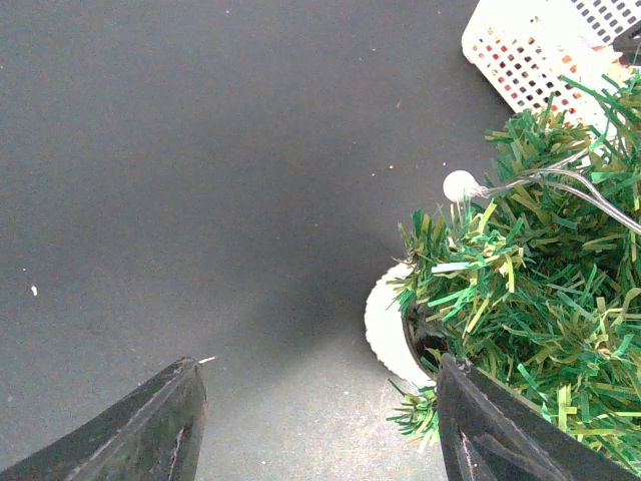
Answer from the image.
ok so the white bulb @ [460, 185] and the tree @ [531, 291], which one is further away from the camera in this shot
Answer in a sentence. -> Of the white bulb @ [460, 185] and the tree @ [531, 291], the camera is farther from the white bulb.
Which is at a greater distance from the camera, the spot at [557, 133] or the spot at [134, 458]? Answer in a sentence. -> Between the spot at [134, 458] and the spot at [557, 133], the one that lies farther from the camera is the spot at [557, 133].
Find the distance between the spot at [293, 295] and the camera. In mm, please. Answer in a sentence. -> The spot at [293, 295] has a depth from the camera of 289 mm.
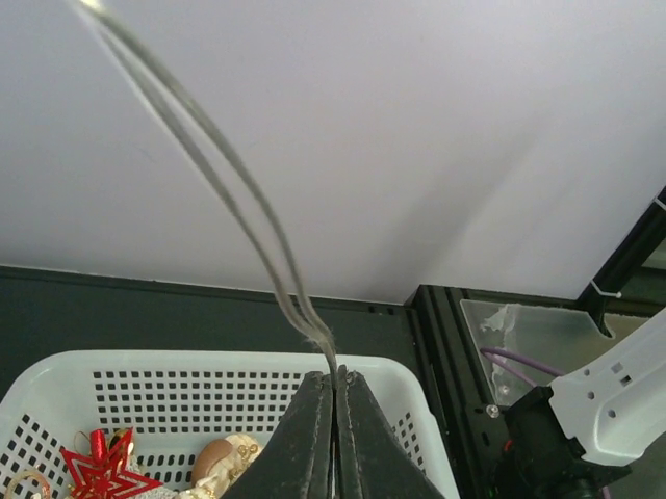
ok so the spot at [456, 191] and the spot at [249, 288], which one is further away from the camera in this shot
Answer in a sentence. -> Of the spot at [456, 191] and the spot at [249, 288], the camera is farther from the spot at [249, 288].
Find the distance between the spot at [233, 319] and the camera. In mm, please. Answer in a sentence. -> The spot at [233, 319] has a depth from the camera of 553 mm.
